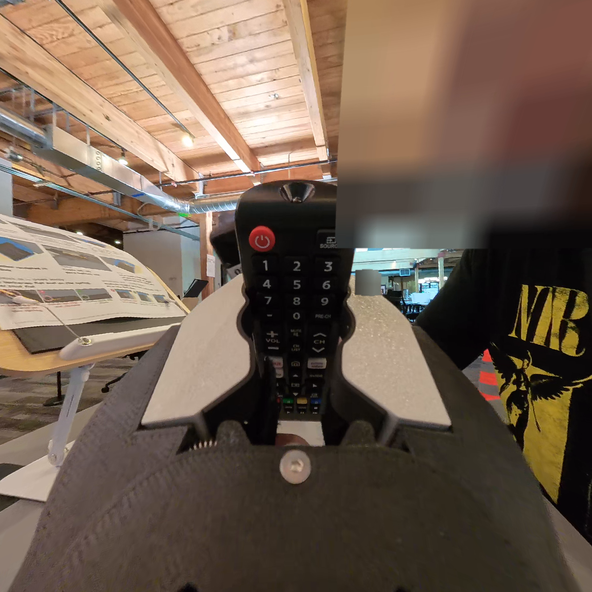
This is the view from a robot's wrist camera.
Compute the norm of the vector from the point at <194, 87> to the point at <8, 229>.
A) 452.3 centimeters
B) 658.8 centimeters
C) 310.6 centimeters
C
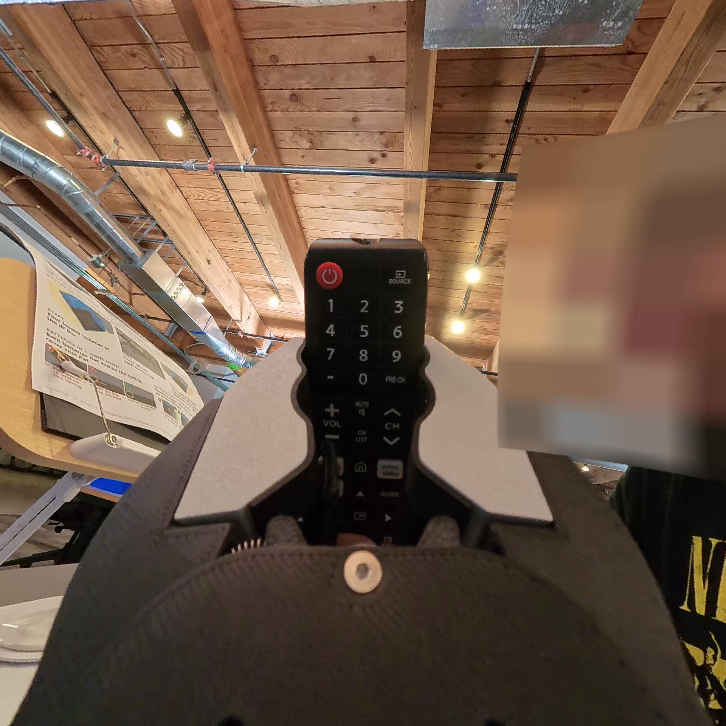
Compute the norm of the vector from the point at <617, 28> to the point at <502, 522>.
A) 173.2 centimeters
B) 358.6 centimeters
A
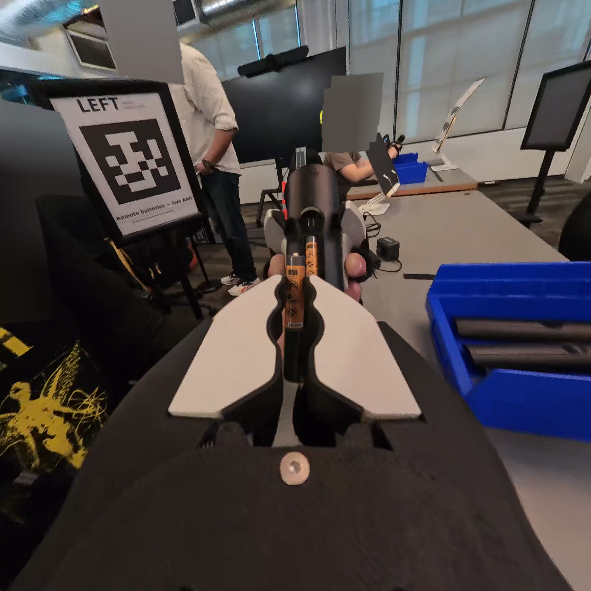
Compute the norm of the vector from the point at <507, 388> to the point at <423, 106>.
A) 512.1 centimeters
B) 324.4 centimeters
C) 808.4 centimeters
A
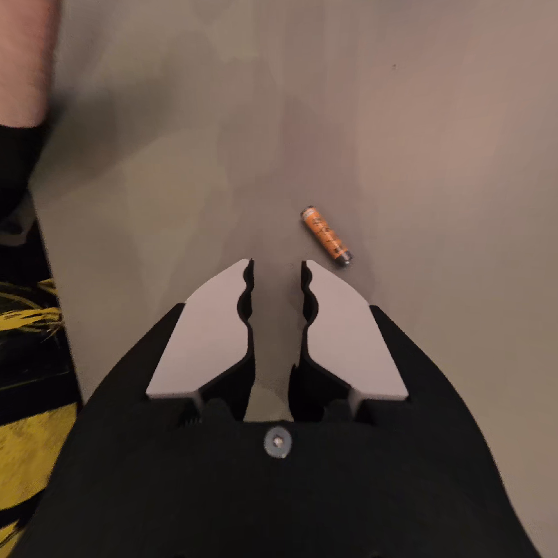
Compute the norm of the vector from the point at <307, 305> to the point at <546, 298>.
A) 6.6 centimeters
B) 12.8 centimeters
B
